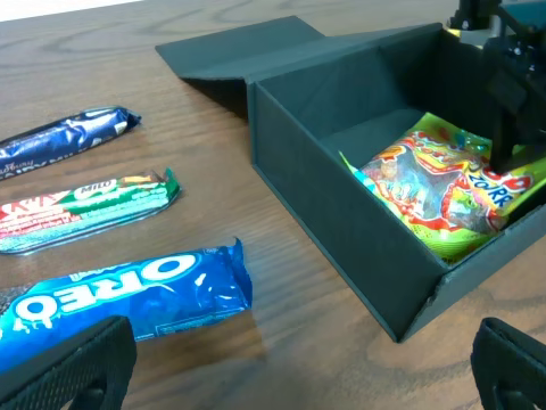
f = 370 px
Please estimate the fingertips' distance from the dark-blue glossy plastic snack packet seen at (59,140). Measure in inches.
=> ~11.4 inches
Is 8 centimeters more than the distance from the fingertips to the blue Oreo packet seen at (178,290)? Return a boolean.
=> false
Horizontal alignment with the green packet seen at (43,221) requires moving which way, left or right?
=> left
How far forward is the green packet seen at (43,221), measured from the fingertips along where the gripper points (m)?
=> ~0.137 meters
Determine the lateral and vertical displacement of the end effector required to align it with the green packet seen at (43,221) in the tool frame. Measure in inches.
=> 6.5 inches to the left, 1.6 inches down
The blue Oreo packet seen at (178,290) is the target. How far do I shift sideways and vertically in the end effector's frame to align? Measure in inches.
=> 2.6 inches to the left, 2.2 inches down
